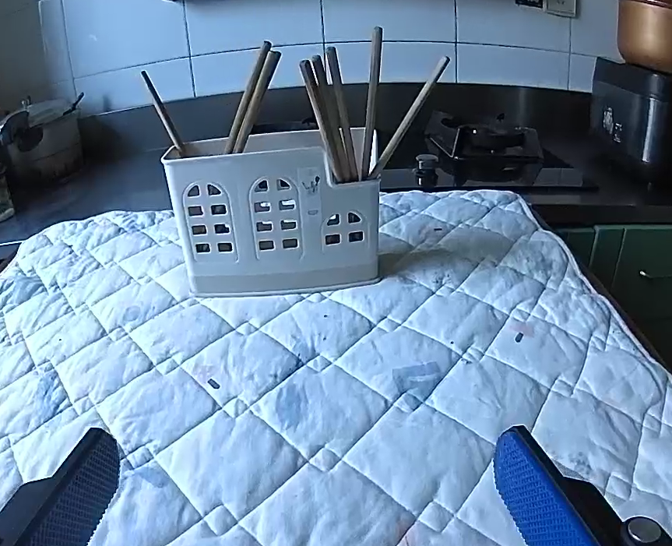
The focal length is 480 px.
I need to know: is the spot at pixel (x=459, y=82) over 220 centimeters from the camera? (yes/no)
Answer:
No
The spot at pixel (x=77, y=239) and the spot at pixel (x=434, y=287): which one is nearer to the camera?
Answer:
The spot at pixel (x=434, y=287)
Tell me the distance between the spot at pixel (x=434, y=287) and the spot at pixel (x=77, y=239). Round it.
Answer:
49 centimeters
What distance separates the spot at pixel (x=459, y=82) from the spot at pixel (x=86, y=120)? Round it.
Answer:
96 centimeters
Is the spot at pixel (x=166, y=532) nearer the camera than the spot at pixel (x=86, y=120) is? (yes/no)
Answer:
Yes
